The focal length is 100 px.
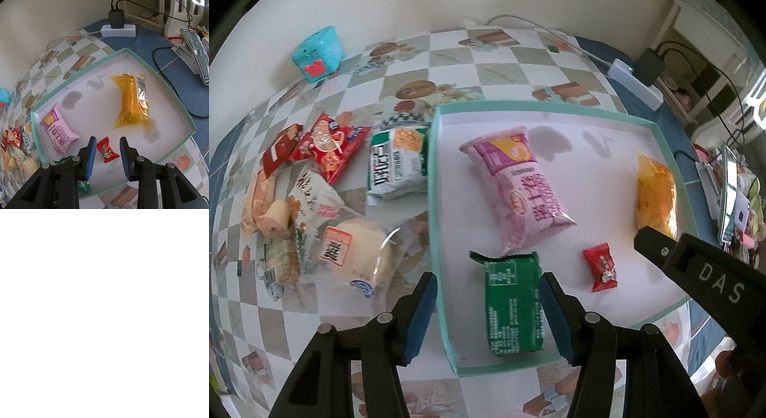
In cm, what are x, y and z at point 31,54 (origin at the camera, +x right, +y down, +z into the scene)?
(-32.4, -23.0, 32.7)

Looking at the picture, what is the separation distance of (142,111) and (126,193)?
0.157m

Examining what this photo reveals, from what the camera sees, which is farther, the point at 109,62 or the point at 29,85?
the point at 29,85

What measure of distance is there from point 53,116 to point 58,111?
19 millimetres

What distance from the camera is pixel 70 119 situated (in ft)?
0.698

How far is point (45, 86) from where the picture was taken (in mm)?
276

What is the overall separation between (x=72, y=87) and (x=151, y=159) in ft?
0.764

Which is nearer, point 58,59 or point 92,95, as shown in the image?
point 92,95

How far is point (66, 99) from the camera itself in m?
0.234

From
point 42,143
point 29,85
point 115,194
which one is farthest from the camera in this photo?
point 29,85

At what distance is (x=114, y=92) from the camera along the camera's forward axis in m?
0.212

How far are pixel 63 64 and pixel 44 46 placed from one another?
7.82 inches

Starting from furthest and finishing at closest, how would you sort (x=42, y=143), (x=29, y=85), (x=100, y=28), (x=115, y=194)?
(x=100, y=28) > (x=29, y=85) > (x=42, y=143) > (x=115, y=194)

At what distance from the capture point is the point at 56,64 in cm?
30.2

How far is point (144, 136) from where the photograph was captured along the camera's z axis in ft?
0.548

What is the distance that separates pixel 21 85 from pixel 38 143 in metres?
0.316

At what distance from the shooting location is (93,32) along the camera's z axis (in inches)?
12.16

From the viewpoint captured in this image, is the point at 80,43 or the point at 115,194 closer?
the point at 115,194

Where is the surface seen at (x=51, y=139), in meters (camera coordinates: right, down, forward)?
(-0.099, 0.063, 0.164)

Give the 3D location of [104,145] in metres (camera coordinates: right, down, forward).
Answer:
(-0.001, 0.070, 0.167)

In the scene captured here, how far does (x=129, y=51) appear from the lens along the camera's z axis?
0.213 m

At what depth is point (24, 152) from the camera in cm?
21.6

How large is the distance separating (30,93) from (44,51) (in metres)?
0.212
